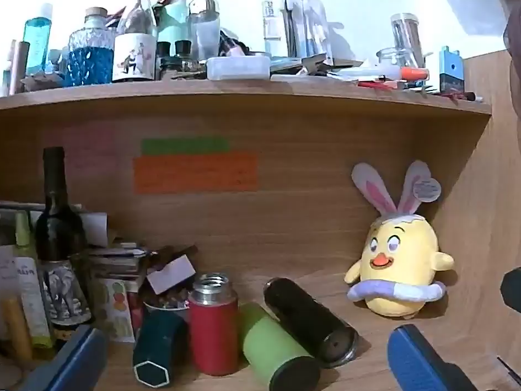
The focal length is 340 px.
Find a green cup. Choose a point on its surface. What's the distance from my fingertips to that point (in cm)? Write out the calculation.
Where the fingertips would meet: pixel (247, 320), depth ≈ 13.1 cm
Green cup: pixel (279, 361), depth ≈ 35.5 cm
Ahead = object depth − fingertip depth = 35.5 − 13.1 = 22.4 cm
Right of the fingertips ≈ 3.6 cm
Down from the fingertips ≈ 10.8 cm
Straight-line distance = √(ahead² + right² + down²) = √(22.4² + 3.6² + 10.8²) = 25.1 cm
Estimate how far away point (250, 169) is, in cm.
58.2
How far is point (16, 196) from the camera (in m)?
0.51
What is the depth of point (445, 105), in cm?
37.9
